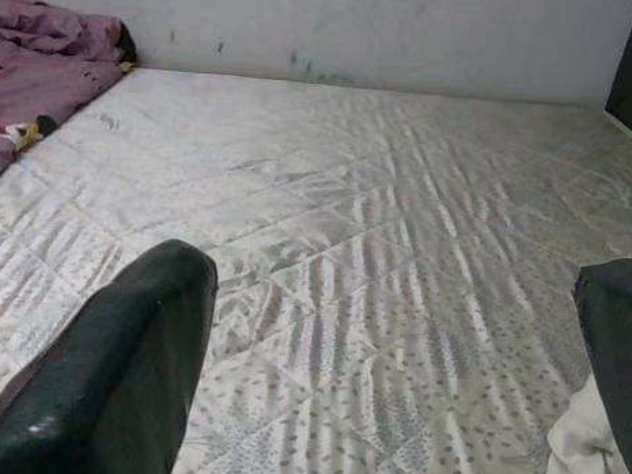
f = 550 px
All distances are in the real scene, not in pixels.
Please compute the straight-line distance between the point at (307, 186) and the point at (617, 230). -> 513 mm.
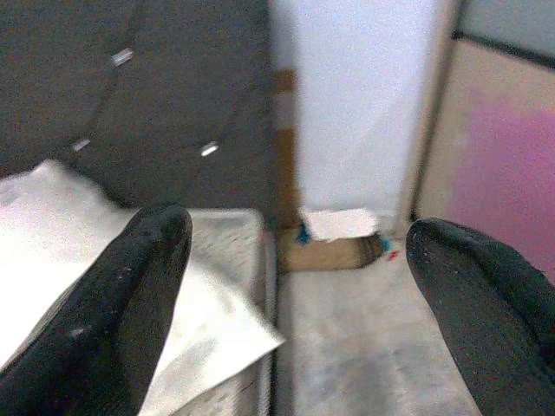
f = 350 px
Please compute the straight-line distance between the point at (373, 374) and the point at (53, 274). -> 785 mm.
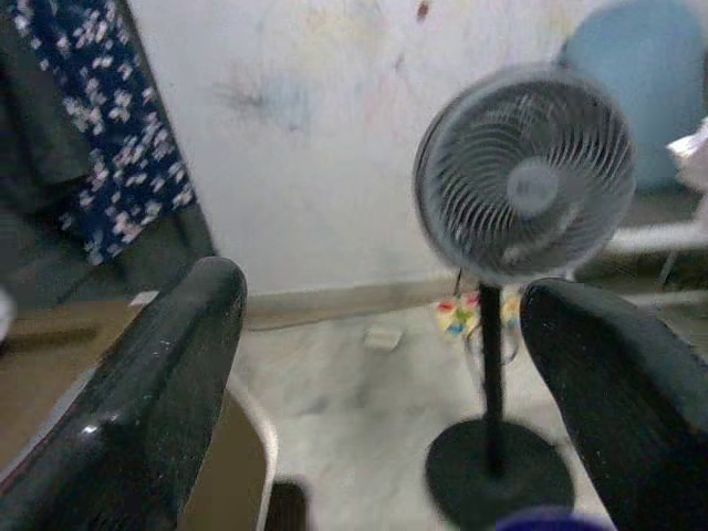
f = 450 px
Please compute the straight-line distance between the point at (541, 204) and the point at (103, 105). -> 865 mm.
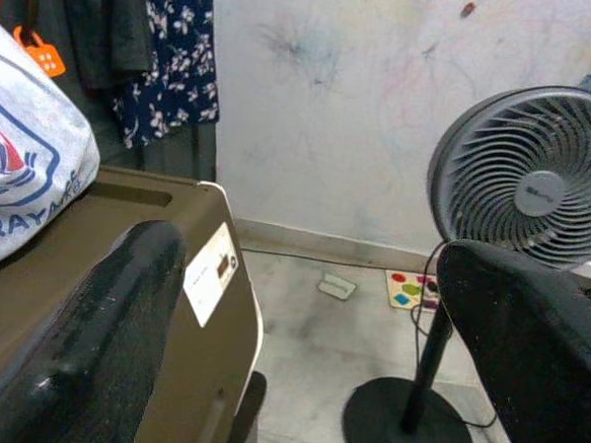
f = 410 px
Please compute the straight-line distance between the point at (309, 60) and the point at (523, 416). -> 1273 mm.
